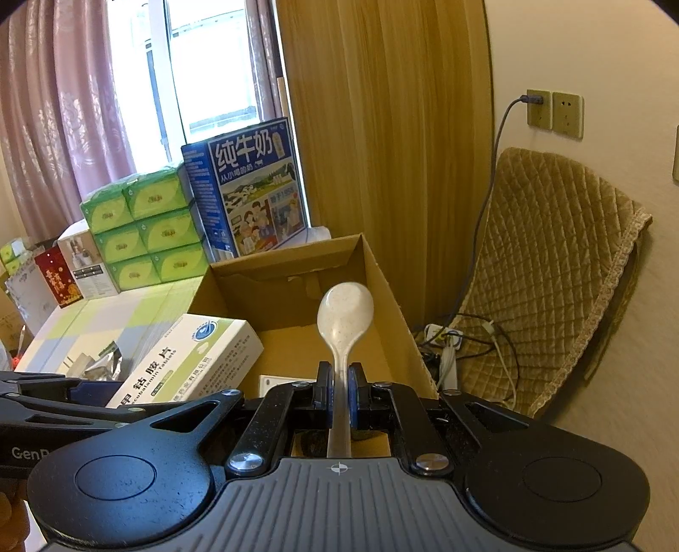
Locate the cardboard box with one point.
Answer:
(386,318)

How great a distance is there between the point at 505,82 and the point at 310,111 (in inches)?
18.86

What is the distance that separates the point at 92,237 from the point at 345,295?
686mm

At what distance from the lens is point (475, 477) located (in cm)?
4.9

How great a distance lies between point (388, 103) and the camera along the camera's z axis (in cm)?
62.3

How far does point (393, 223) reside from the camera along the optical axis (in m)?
0.80

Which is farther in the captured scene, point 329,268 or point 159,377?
point 329,268

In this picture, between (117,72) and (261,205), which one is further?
(117,72)

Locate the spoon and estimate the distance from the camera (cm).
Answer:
(344, 319), 16.0 cm

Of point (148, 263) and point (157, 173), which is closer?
point (157, 173)

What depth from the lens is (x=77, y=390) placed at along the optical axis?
0.15 metres

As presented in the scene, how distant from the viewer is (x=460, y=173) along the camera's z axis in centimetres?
74.0

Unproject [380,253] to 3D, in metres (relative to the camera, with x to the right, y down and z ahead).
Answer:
(0.116, -0.108, 0.839)

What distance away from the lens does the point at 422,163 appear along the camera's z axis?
71.4 cm

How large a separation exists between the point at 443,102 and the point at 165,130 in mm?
1467

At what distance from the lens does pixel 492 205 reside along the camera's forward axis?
67.4 cm

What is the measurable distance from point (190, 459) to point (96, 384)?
169 mm

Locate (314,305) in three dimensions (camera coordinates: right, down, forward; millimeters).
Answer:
(-33, 16, 458)

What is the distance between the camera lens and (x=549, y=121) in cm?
47.2
